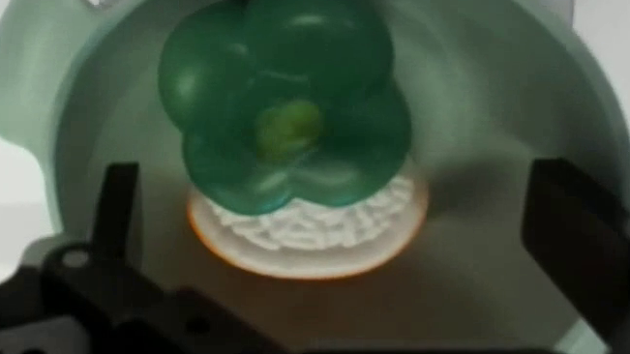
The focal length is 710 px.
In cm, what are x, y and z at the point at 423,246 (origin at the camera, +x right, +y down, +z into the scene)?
(2.6, 1.7, 18.2)

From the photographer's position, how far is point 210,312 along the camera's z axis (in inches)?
3.72

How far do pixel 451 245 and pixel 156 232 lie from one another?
7.1 cm

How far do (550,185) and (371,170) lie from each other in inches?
1.51

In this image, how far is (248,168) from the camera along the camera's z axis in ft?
0.47

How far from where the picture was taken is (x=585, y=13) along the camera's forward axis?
20.8cm

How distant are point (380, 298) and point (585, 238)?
5.1cm

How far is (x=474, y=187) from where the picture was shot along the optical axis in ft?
0.57

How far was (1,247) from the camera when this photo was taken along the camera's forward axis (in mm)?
257

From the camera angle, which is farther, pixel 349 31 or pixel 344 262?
pixel 344 262

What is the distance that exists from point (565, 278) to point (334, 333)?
53mm

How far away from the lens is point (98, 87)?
0.14 metres

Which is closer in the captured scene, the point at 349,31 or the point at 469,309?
the point at 349,31

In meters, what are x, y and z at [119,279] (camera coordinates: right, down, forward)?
(-0.030, 0.016, 0.106)

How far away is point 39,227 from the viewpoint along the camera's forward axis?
0.825 ft

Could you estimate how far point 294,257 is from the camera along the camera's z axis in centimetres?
17.0

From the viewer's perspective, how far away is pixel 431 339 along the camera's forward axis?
0.17 metres

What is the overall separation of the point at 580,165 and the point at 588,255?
20 millimetres

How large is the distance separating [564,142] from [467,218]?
0.03 metres

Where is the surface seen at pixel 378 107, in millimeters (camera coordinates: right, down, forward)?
(13, -14, 146)
